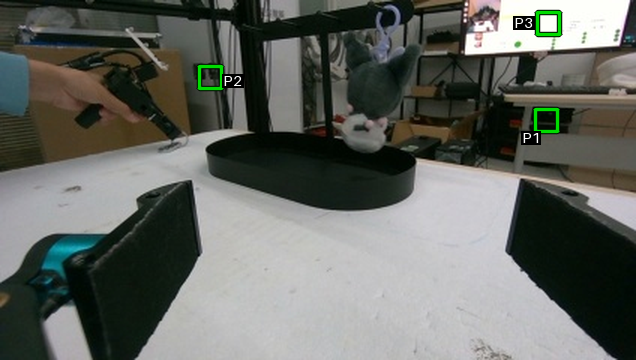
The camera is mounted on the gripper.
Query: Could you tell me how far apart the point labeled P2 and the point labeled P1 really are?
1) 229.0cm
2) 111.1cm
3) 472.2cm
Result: 1
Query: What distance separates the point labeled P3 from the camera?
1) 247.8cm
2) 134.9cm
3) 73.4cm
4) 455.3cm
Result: 2
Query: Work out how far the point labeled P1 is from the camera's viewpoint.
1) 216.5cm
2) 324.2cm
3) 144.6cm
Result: 1
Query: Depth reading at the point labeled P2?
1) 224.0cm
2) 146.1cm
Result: 1
